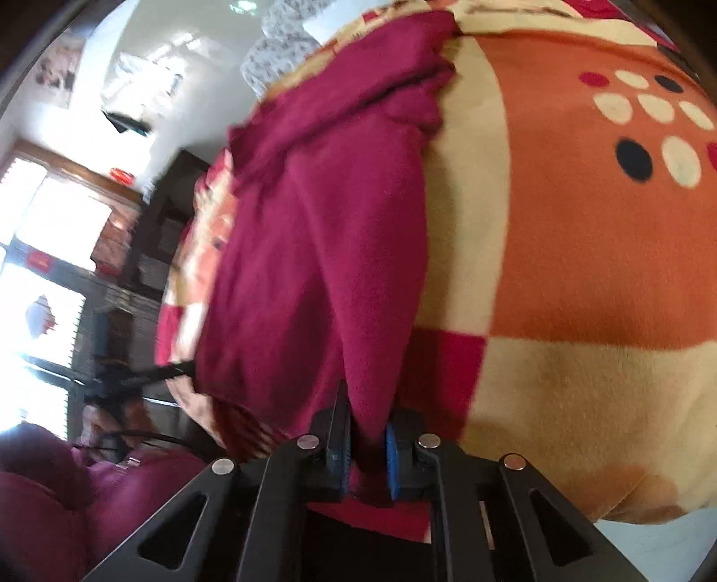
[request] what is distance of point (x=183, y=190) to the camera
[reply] About 69.9 inches
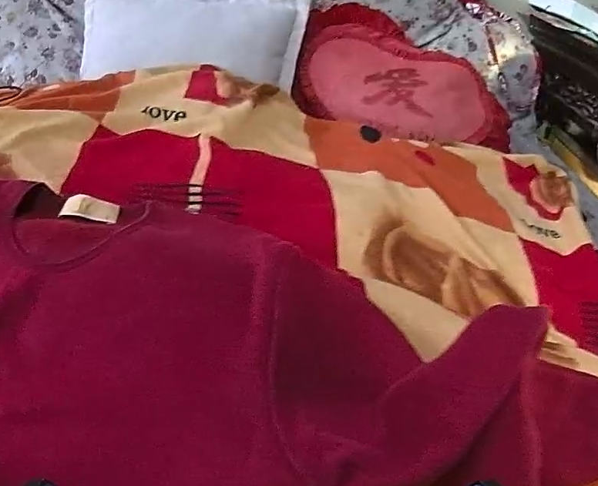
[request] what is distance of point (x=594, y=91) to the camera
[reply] About 38.9 inches
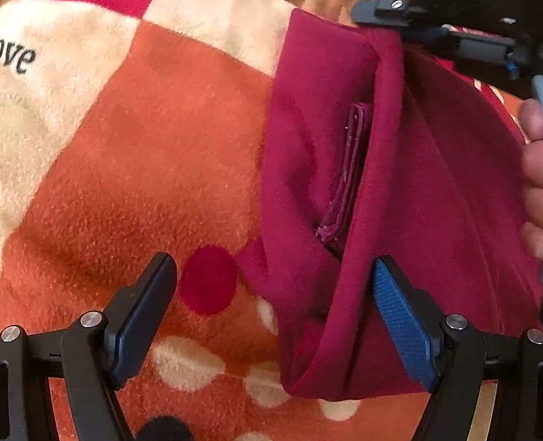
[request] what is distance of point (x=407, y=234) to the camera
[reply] About 5.4 inches
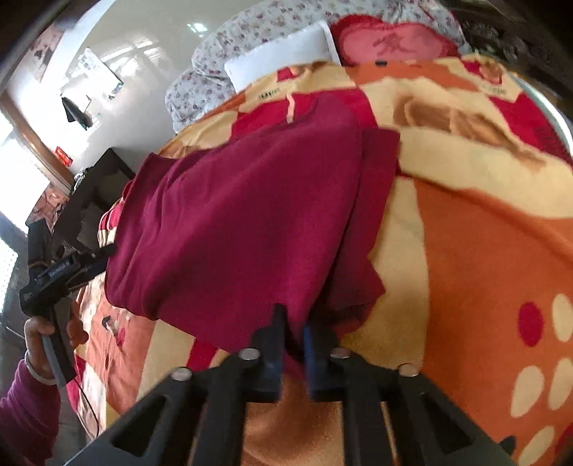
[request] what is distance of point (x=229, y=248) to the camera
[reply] About 6.1 inches
